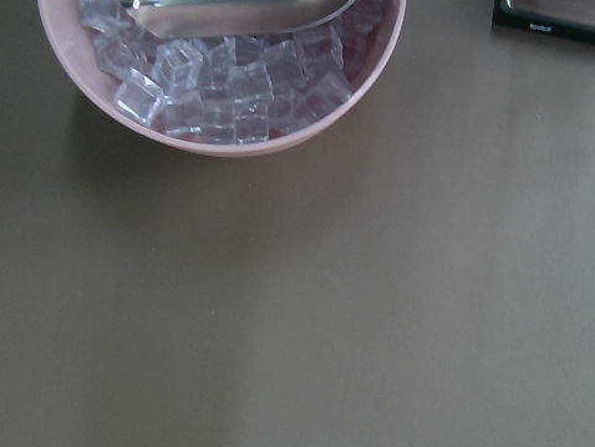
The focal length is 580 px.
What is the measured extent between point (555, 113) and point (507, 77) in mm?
43

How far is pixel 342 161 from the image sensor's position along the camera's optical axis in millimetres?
395

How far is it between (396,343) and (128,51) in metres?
0.245

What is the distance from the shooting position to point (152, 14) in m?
0.335

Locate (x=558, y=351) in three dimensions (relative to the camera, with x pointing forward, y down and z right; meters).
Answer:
(0.377, 0.087, 0.176)

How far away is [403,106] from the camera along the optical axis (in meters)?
0.401

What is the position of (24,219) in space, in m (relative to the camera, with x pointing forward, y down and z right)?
(0.391, -0.002, -0.178)

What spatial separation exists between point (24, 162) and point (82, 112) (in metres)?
0.050

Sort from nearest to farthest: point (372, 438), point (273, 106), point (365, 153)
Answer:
point (273, 106) → point (372, 438) → point (365, 153)

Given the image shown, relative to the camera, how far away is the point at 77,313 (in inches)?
15.04

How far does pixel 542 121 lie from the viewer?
1.311 feet

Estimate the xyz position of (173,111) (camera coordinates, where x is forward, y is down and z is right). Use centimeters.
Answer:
(34.2, -6.5, -7.2)

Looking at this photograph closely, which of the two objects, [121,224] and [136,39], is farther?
[121,224]

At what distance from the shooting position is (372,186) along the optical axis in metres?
0.393

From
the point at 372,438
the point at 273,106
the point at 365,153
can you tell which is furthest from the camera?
the point at 365,153

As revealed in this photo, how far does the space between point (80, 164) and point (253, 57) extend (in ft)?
0.463

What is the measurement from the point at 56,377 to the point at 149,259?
94mm

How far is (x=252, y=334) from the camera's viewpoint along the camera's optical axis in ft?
1.245

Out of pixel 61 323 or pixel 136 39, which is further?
pixel 61 323

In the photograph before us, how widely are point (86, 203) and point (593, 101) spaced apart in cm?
36.0

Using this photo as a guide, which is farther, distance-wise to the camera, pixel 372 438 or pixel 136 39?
pixel 372 438

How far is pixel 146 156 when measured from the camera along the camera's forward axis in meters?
0.396

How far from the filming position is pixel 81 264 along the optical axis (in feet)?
1.268
